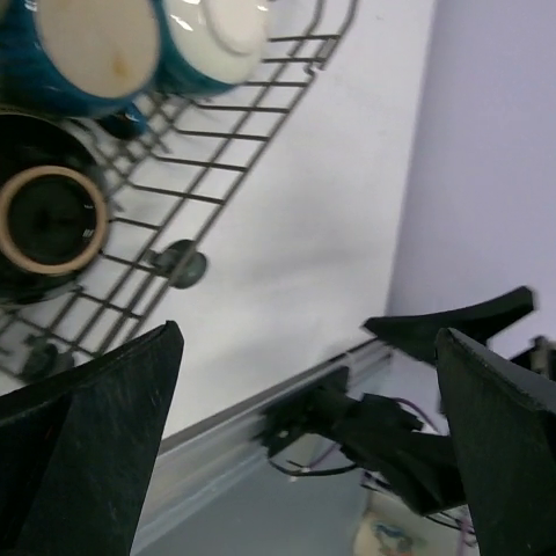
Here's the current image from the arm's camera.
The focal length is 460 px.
Q1. how far till the fingertips are even with the blue cup seen at (95, 46)
A1. 141 mm

Q2. How far are the gripper fingertips from the dark bowl seen at (43, 214)?
A2. 153 mm

Q3. Side offset from my fingertips to the blue cup seen at (95, 46)?
A3. left by 106 mm

